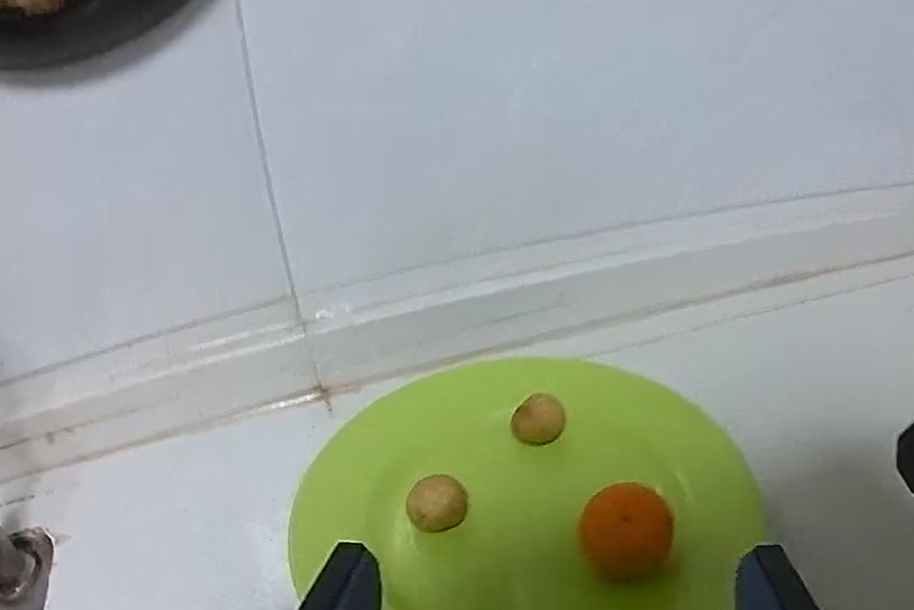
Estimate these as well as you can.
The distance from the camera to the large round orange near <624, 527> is 28 cm.
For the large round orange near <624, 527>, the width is 4 cm.
